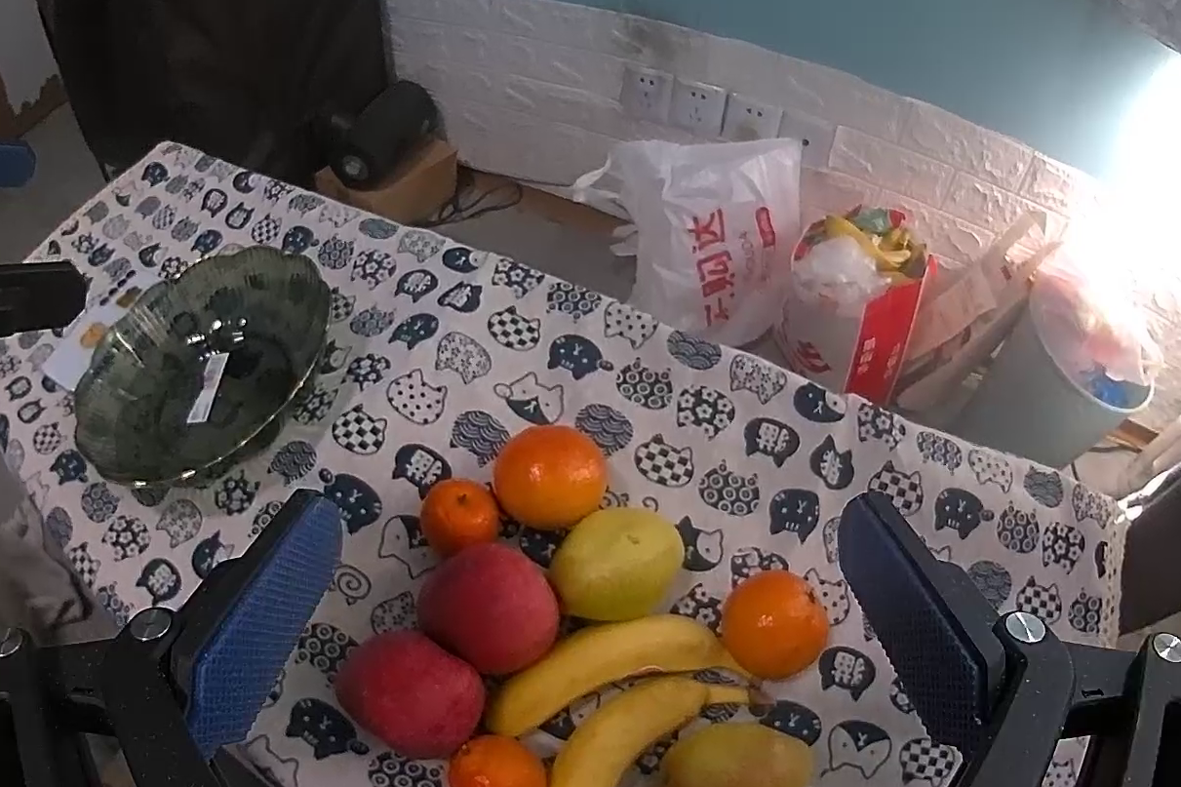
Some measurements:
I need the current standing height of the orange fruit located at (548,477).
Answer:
44 millimetres
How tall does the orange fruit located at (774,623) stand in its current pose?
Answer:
50 millimetres
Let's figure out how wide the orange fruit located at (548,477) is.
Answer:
66 millimetres
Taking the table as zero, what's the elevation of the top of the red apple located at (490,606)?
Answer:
60 millimetres
